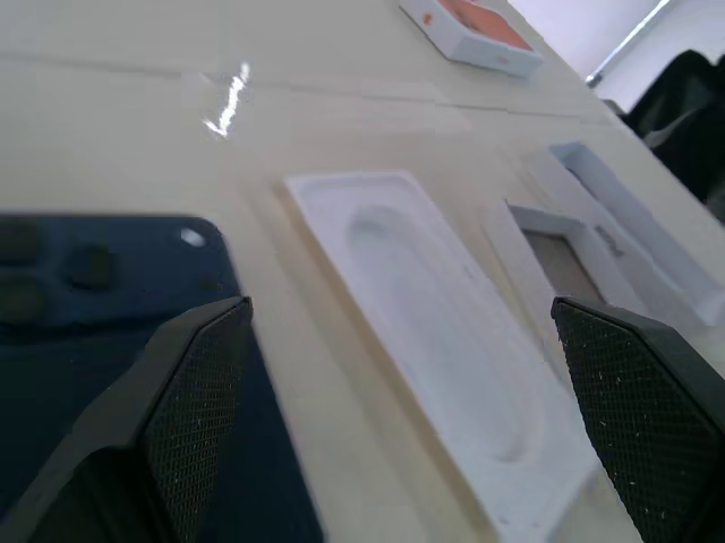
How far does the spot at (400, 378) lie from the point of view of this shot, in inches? About 7.0 in
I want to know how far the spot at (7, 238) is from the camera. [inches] About 4.9 in
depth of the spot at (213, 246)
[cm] About 15.8 cm
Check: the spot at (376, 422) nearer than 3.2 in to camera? No
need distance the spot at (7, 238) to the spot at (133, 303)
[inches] About 1.5 in
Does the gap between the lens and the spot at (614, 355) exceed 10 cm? No
